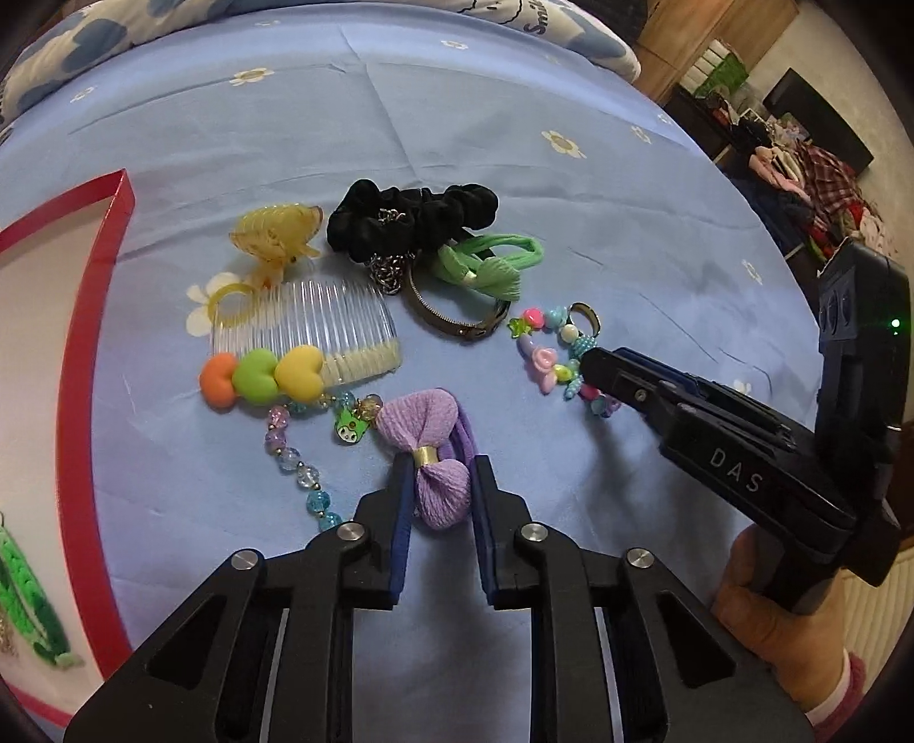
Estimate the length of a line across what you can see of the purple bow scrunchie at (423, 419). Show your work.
Physical size ~ 4.9 cm
Edge pixels: (407, 395), (466, 514)
Size in the image = sqrt((466 - 407)**2 + (514 - 395)**2) = 133 px
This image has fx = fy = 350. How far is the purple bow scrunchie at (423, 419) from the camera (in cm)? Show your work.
Depth = focal length * physical size / size in the image = 350 * 4.9 / 133 = 12.9 cm
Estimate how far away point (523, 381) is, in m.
0.160
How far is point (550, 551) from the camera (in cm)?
7.2
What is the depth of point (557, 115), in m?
0.332
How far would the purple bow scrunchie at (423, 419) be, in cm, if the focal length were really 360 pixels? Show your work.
Depth = focal length * physical size / size in the image = 360 * 4.9 / 133 = 13.3 cm
